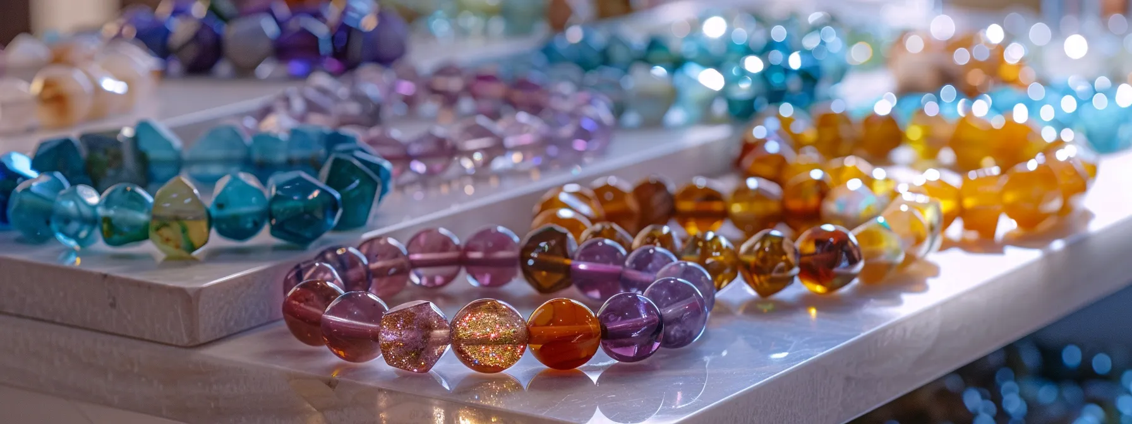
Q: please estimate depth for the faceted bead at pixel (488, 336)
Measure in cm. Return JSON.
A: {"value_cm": 26.4}
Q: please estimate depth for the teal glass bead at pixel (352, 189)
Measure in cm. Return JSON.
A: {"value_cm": 31.2}
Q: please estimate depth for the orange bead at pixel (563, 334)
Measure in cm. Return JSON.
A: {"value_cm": 26.4}
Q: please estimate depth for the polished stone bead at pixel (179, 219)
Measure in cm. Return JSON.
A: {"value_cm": 29.3}
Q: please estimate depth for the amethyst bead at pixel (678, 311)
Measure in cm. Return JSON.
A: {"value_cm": 27.2}
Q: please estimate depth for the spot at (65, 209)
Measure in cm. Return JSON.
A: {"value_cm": 29.8}
